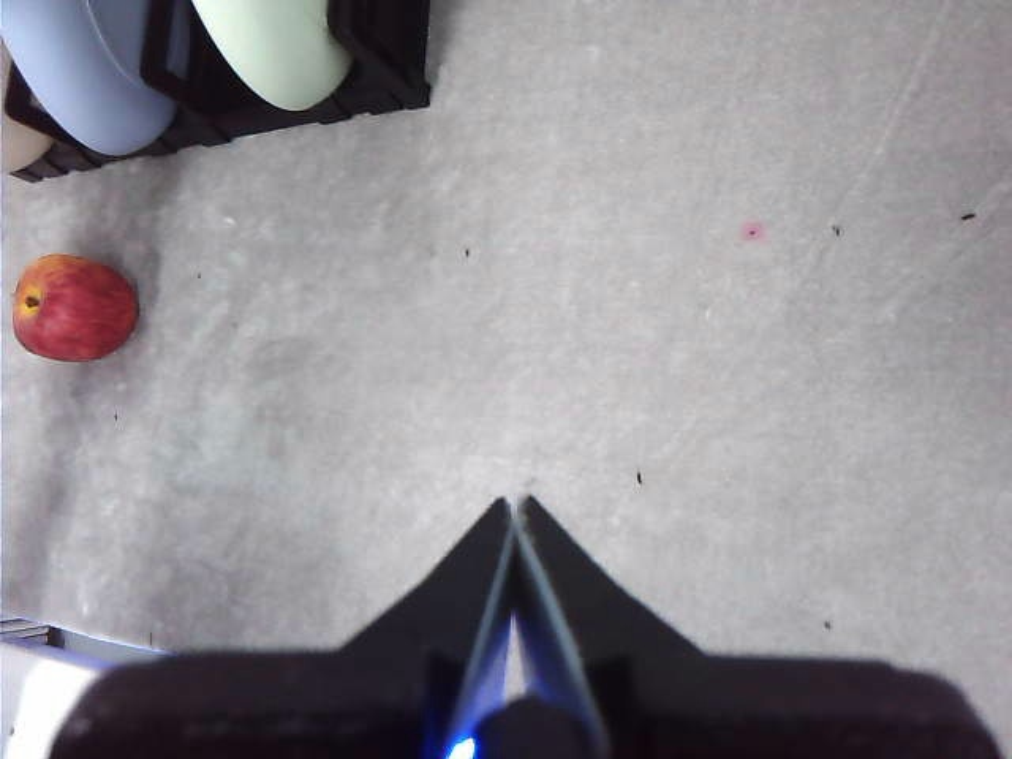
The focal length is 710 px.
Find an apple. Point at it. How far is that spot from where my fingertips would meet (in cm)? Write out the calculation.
Where the fingertips would meet: at (517, 514), depth ≈ 13.4 cm
Apple: at (73, 309), depth ≈ 47.6 cm
Forward = object depth − fingertip depth = 47.6 − 13.4 = 34.2 cm
Right of the fingertips ≈ -29.6 cm
Down from the fingertips ≈ -7.1 cm
Straight-line distance = √(forward² + right² + down²) = √(34.2² + (-29.6)² + (-7.1)²) = 45.8 cm
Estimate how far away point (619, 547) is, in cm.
35.6
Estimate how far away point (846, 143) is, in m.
0.338
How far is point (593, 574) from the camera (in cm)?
9.8
